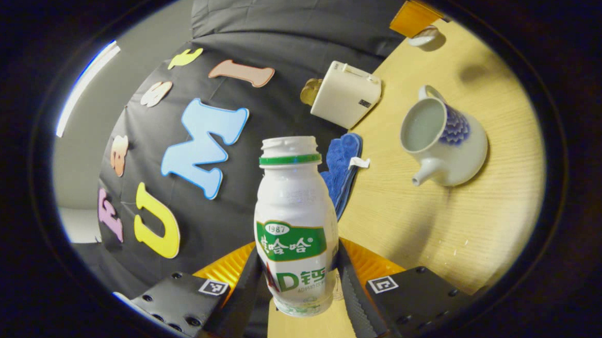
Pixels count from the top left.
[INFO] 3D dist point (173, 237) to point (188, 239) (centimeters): 8.8
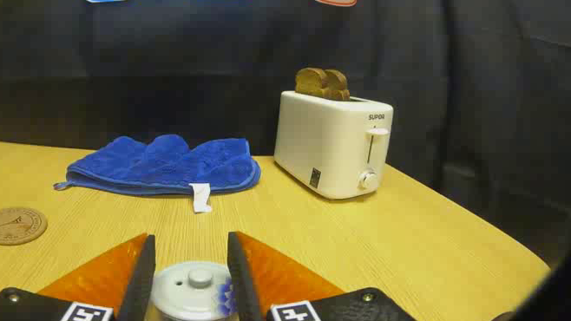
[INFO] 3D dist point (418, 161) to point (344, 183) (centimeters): 39.5
